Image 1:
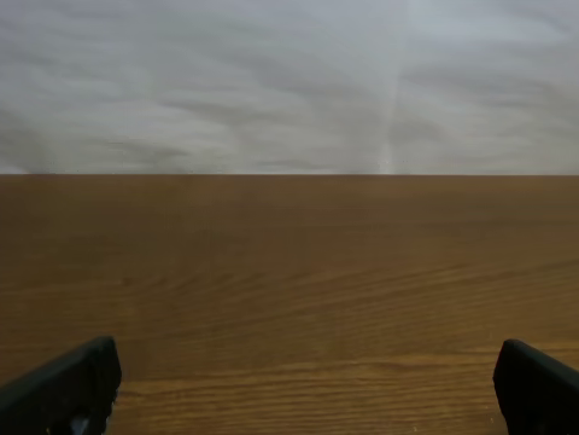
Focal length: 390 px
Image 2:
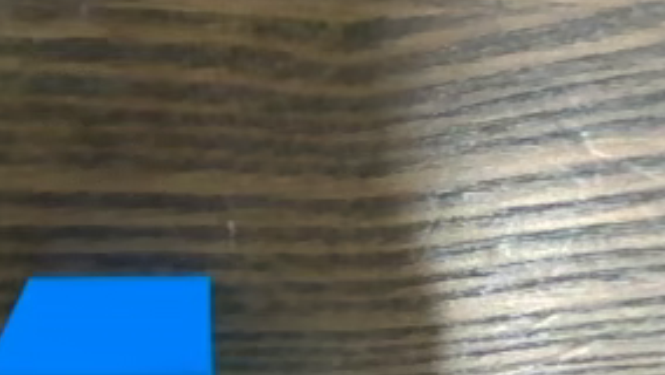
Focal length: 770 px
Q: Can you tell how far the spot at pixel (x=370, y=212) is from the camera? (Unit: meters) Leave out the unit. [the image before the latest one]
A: 0.558
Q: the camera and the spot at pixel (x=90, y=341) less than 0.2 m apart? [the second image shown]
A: yes
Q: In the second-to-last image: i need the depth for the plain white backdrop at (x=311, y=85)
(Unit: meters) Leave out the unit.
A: 0.594
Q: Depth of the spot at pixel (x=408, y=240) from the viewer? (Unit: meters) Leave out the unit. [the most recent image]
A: 0.110
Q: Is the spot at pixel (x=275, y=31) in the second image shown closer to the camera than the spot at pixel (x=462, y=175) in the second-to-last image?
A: yes
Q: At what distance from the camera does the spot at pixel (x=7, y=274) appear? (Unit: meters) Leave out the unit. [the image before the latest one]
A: 0.396
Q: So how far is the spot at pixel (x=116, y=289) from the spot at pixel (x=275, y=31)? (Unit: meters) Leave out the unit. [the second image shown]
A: 0.039
